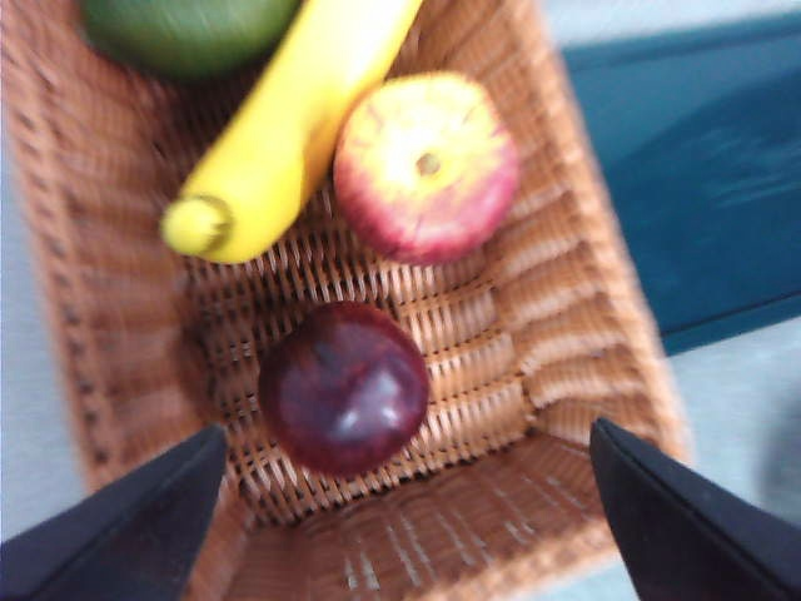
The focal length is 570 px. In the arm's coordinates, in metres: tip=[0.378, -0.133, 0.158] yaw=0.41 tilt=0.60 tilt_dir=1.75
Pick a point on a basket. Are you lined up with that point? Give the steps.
Basket: pixel (114, 251)
Going straight down, the gripper lands at: (384, 436)
Gap right in the picture ≈ -0.093 m
Gap up in the picture ≈ 0.064 m
Picture right, in the arm's axes = (cos(yaw), sin(yaw)) = (cos(0.41), sin(0.41)) = (0.917, 0.399)
Picture up, in the arm's axes = (-sin(yaw), cos(yaw)) = (-0.399, 0.917)
Move = gap right × picture right + gap up × picture up = -0.093 × (0.917, 0.399) + 0.064 × (-0.399, 0.917) = (-0.111, 0.022) m
Target = tip + move = (0.378, -0.133) + (-0.111, 0.022) = (0.267, -0.111) m
Distance to move = √((-0.111)² + 0.022²) = 0.113 m
Lined up (within 0.02 m)? 0.113 ≥ 0.02, so no
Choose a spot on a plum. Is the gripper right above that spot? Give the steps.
Plum: pixel (344, 390)
Going straight down, the gripper lands at: (384, 436)
Gap right in the picture ≈ -0.013 m
Gap up in the picture ≈ 0.015 m
Picture right, in the arm's axes = (cos(yaw), sin(yaw)) = (cos(0.41), sin(0.41)) = (0.917, 0.399)
Picture up, in the arm's axes = (-sin(yaw), cos(yaw)) = (-0.399, 0.917)
Move = gap right × picture right + gap up × picture up = -0.013 × (0.917, 0.399) + 0.015 × (-0.399, 0.917) = (-0.018, 0.009) m
Target = tip + move = (0.378, -0.133) + (-0.018, 0.009) = (0.360, -0.124) m
Distance to move = √((-0.018)² + 0.009²) = 0.02012 m
Lined up (within 0.02 m)? 0.02012 ≥ 0.02, so no
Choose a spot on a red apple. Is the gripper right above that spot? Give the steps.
Red apple: pixel (426, 167)
Going straight down, the gripper lands at: (384, 436)
Gap right in the picture ≈ 0.013 m
Gap up in the picture ≈ 0.090 m
Picture right, in the arm's axes = (cos(yaw), sin(yaw)) = (cos(0.41), sin(0.41)) = (0.917, 0.399)
Picture up, in the arm's axes = (-sin(yaw), cos(yaw)) = (-0.399, 0.917)
Move = gap right × picture right + gap up × picture up = 0.013 × (0.917, 0.399) + 0.090 × (-0.399, 0.917) = (-0.024, 0.088) m
Target = tip + move = (0.378, -0.133) + (-0.024, 0.088) = (0.354, -0.045) m
Distance to move = √((-0.024)² + 0.088²) = 0.091 m
Lined up (within 0.02 m)? 0.091 ≥ 0.02, so no
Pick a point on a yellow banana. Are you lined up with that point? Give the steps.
Yellow banana: pixel (289, 125)
Going straight down, the gripper lands at: (384, 436)
Gap right in the picture ≈ -0.035 m
Gap up in the picture ≈ 0.110 m
Picture right, in the arm's axes = (cos(yaw), sin(yaw)) = (cos(0.41), sin(0.41)) = (0.917, 0.399)
Picture up, in the arm's axes = (-sin(yaw), cos(yaw)) = (-0.399, 0.917)
Move = gap right × picture right + gap up × picture up = -0.035 × (0.917, 0.399) + 0.110 × (-0.399, 0.917) = (-0.076, 0.087) m
Target = tip + move = (0.378, -0.133) + (-0.076, 0.087) = (0.302, -0.046) m
Distance to move = √((-0.076)² + 0.087²) = 0.116 m
Lined up (within 0.02 m)? 0.116 ≥ 0.02, so no
